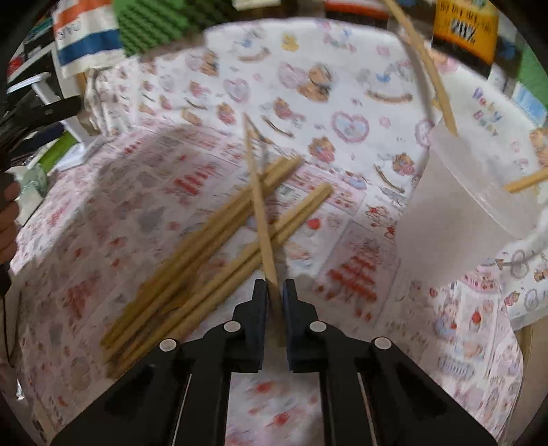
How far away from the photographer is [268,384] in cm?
10.0

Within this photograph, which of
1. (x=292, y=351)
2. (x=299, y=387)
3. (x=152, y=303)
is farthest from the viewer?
(x=152, y=303)

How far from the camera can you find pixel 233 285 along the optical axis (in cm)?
13.7

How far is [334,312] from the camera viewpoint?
0.126 meters

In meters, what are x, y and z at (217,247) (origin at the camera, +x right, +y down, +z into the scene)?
(-0.043, 0.012, 0.155)

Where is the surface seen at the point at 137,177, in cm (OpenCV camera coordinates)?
(-16.7, -6.5, 21.1)

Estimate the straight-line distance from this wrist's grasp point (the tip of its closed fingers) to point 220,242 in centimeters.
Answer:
5.9

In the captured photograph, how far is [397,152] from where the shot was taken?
6.24 inches

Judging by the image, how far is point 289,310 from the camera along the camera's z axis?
0.083m

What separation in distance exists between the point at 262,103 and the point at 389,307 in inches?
8.84

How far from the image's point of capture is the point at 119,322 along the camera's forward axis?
11.3 cm

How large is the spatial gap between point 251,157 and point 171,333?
171 mm

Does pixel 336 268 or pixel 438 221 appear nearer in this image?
pixel 438 221

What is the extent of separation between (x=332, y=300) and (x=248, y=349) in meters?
0.084

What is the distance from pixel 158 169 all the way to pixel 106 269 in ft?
0.431

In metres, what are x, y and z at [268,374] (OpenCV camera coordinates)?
(-0.003, 0.085, 0.104)

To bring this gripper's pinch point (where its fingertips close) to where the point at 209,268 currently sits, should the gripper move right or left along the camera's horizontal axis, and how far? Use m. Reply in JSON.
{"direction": "left", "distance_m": 0.048}

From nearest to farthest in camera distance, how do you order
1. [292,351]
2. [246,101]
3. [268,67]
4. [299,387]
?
[292,351] < [299,387] < [268,67] < [246,101]

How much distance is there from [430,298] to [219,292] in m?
0.160

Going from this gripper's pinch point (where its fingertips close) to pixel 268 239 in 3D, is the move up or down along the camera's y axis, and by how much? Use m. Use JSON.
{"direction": "up", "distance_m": 0.031}

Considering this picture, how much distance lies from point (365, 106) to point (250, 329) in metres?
0.182

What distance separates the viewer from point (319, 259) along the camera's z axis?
0.149 meters

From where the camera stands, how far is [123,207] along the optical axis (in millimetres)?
184

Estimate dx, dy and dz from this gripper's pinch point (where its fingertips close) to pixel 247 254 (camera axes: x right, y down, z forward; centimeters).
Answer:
(-2.1, -2.0, 2.0)

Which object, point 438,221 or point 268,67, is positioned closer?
point 438,221

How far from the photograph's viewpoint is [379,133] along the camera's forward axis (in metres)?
0.156
